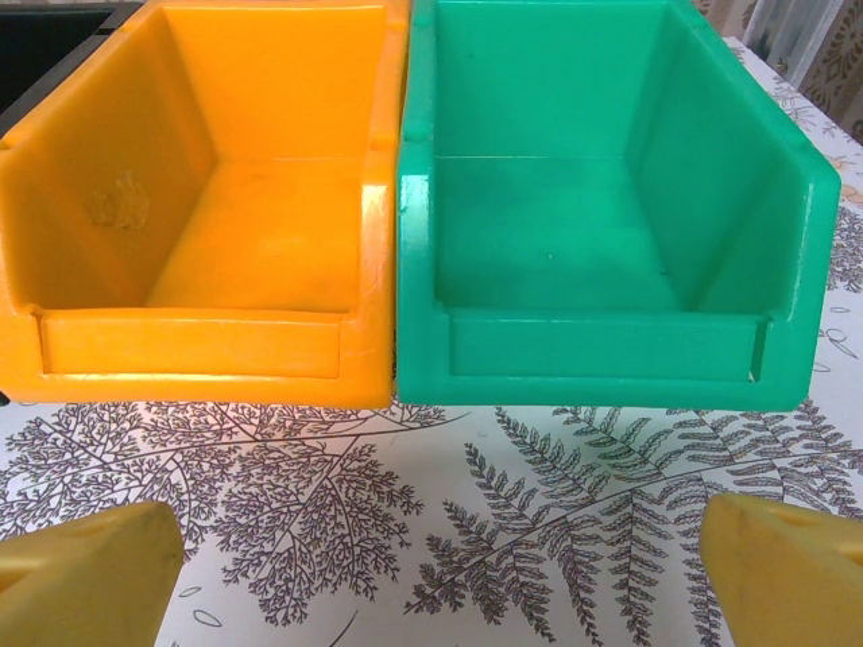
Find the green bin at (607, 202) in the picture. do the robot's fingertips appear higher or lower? Lower.
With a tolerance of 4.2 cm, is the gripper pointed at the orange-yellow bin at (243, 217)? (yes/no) No.
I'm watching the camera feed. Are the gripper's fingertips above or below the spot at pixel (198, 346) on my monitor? Below.
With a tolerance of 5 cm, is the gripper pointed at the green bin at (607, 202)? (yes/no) No.
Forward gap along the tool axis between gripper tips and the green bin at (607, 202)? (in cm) About 19.0 cm.
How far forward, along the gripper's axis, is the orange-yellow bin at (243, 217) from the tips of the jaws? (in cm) About 18.4 cm.
